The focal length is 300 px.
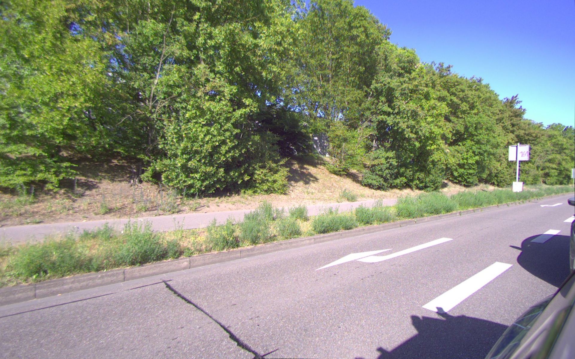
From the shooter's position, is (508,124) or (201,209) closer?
(201,209)

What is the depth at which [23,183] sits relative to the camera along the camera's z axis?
8.03 meters

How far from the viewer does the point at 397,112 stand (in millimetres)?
18365

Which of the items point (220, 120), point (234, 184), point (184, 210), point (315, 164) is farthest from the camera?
point (315, 164)

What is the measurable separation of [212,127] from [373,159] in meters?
11.0

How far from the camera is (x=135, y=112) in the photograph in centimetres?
1043

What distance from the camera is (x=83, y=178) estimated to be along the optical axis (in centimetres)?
961

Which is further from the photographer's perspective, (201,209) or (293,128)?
(293,128)

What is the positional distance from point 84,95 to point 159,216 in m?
4.54

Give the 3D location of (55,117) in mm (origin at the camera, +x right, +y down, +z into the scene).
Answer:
(-5998, -1487, 7811)

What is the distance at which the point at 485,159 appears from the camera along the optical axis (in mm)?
27216

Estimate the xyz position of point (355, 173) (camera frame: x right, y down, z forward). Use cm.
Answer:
(473, -16, 1953)

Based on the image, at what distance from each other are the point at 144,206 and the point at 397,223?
305 inches

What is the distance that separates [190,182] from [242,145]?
2.38 metres

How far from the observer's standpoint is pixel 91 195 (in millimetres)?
8925

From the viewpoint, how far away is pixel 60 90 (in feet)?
26.9

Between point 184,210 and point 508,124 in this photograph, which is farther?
point 508,124

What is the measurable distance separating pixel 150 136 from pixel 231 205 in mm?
3780

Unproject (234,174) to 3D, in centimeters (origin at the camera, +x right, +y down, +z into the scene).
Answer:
(-190, -6, 1140)

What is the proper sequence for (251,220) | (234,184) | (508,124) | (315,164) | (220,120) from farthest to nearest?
(508,124), (315,164), (234,184), (220,120), (251,220)

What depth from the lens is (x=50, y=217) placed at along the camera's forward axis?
289 inches

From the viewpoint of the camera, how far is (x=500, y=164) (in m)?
33.3

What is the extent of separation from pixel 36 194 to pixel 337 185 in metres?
13.0
